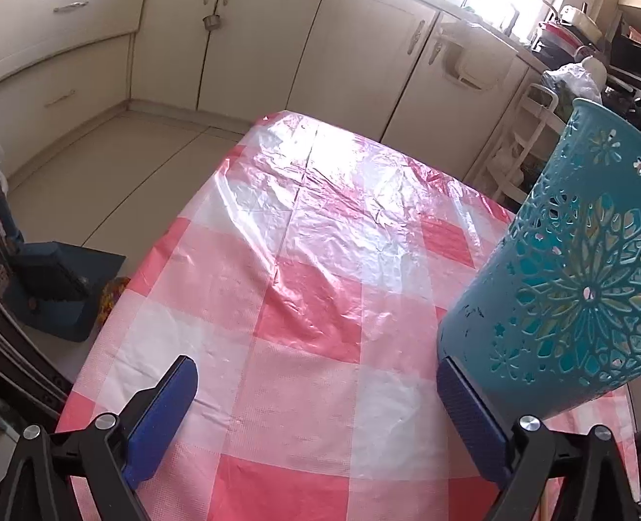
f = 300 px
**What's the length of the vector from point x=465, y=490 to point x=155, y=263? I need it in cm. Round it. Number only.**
20

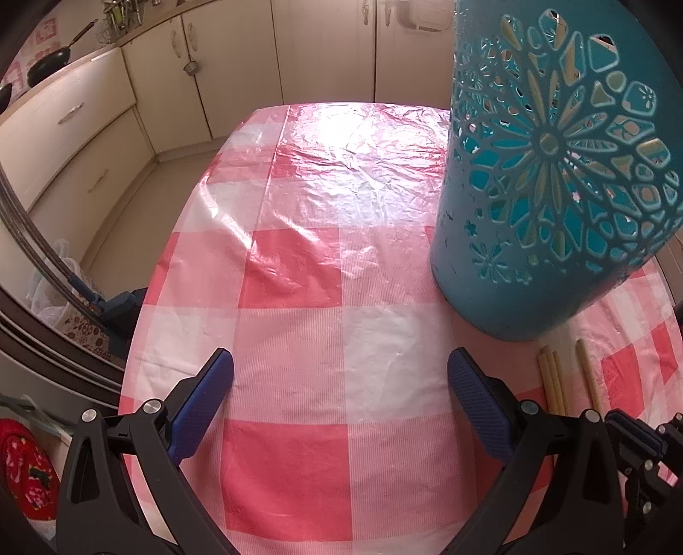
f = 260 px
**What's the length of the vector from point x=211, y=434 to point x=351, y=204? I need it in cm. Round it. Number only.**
16

